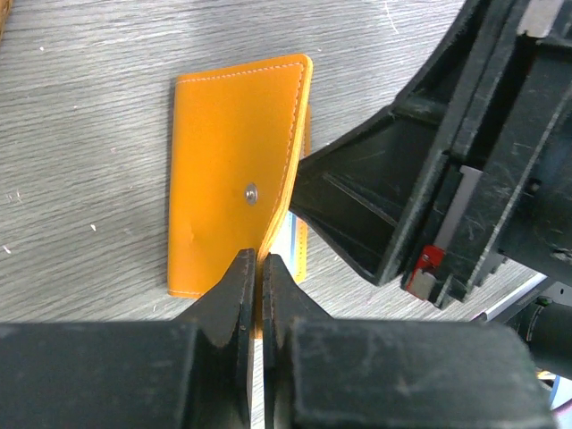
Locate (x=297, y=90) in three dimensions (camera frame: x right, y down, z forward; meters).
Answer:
(0.004, -0.043, 0.134)

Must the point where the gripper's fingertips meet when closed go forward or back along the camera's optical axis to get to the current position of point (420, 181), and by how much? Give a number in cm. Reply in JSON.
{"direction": "back", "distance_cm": 2.4}

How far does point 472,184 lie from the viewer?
0.393ft

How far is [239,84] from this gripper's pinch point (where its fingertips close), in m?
0.070

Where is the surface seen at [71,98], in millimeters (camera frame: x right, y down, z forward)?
(-94, -51, 163)

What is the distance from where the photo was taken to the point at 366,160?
155 millimetres

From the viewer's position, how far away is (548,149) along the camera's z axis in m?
0.108

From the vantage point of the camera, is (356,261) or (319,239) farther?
(319,239)

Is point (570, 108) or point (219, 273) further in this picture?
point (219, 273)

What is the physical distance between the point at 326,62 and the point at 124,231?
0.501 ft

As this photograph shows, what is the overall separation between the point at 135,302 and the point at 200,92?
10.4cm

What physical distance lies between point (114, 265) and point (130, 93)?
8.1cm

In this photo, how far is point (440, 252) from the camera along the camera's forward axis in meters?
0.127

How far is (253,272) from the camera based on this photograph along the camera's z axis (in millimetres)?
124

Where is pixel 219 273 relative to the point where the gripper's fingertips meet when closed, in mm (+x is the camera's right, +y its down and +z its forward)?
(-16, 6, 12)

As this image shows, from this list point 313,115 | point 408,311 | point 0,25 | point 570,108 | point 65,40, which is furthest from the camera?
point 408,311

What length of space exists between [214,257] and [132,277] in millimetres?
50

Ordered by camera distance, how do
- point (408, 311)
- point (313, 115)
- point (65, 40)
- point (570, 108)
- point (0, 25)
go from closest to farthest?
point (570, 108) → point (0, 25) → point (65, 40) → point (313, 115) → point (408, 311)

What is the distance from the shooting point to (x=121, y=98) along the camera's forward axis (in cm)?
17.4

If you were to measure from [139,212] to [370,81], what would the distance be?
0.551 ft

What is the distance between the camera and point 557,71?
98 mm

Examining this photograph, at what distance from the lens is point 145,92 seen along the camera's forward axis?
0.589 ft

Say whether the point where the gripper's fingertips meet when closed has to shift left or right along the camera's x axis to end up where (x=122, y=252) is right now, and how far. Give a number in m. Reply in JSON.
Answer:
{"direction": "left", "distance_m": 0.066}

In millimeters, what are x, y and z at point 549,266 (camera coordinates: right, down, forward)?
(78, 15, 118)

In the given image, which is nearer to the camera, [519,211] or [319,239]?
[519,211]

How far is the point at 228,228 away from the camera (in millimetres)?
155

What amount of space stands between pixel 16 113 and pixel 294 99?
0.380 feet
